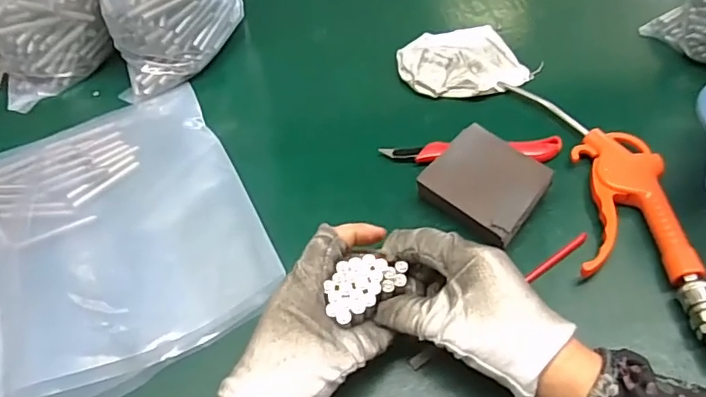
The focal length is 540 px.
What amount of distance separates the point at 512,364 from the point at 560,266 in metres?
0.128

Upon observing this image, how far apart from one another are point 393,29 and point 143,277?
13.18 inches

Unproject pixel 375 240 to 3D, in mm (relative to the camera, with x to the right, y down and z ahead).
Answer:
(16, 26, 360)

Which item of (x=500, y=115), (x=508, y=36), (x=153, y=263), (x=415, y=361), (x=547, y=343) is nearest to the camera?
(x=547, y=343)

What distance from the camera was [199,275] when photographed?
1.344 ft

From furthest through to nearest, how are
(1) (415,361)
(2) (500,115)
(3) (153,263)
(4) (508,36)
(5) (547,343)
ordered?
(4) (508,36)
(2) (500,115)
(3) (153,263)
(1) (415,361)
(5) (547,343)

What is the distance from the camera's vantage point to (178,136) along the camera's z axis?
499mm

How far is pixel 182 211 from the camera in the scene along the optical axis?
17.58 inches

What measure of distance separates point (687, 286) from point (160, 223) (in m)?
0.385

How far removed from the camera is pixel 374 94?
0.515m

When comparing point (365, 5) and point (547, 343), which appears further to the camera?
point (365, 5)

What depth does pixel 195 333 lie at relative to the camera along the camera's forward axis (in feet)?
1.272

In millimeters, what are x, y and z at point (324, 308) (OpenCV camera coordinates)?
(-15, 63, 330)

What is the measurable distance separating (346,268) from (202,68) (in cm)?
30.7

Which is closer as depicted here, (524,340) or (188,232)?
(524,340)

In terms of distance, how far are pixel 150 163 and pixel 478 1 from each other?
38.6 centimetres

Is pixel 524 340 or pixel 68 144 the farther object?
pixel 68 144

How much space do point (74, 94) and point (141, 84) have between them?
0.079 metres

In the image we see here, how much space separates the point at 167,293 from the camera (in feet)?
1.325

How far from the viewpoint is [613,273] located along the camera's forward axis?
380 mm

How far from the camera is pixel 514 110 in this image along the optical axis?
0.481 metres

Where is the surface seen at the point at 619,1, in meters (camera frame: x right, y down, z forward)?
(0.309, -0.228, 0.579)

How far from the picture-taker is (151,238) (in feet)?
1.433
